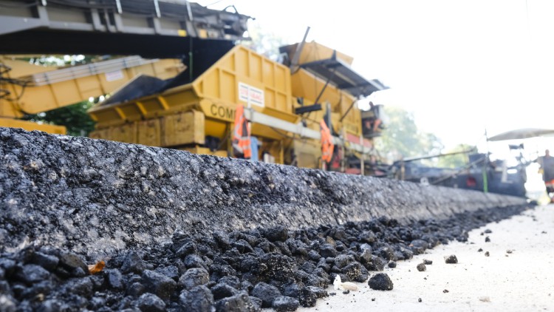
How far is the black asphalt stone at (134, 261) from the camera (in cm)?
148.9
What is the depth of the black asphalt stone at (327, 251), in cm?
226.6
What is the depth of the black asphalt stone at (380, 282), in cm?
188.0
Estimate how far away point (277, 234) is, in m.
2.152
